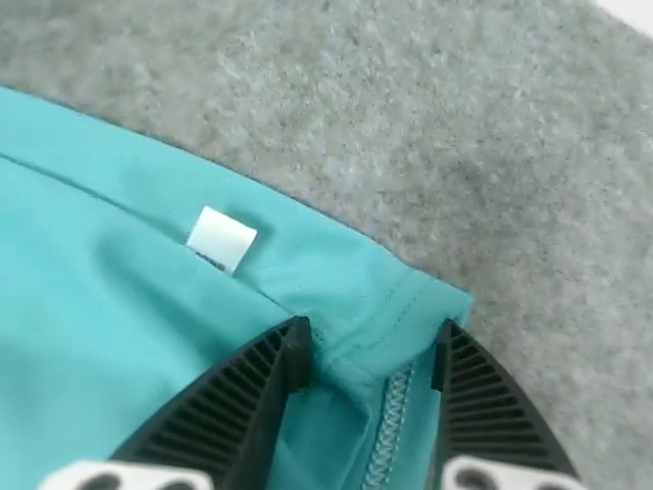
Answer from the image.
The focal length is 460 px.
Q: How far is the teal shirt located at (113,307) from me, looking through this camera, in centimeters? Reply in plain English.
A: The teal shirt located at (113,307) is at a depth of 11.8 centimeters.
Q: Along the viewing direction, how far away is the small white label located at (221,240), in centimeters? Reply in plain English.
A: The estimated depth of the small white label located at (221,240) from the camera is 12.3 centimeters.
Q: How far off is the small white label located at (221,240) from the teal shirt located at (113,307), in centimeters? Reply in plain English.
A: Straight-line distance, the teal shirt located at (113,307) to the small white label located at (221,240): 3.2 centimeters.
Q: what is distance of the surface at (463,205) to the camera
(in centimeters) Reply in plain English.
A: The surface at (463,205) sits 15.0 centimeters from the camera.
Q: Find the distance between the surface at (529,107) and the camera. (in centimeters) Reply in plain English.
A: From where the picture was taken, the surface at (529,107) is about 16.2 centimeters away.
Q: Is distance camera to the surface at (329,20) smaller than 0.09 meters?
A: No
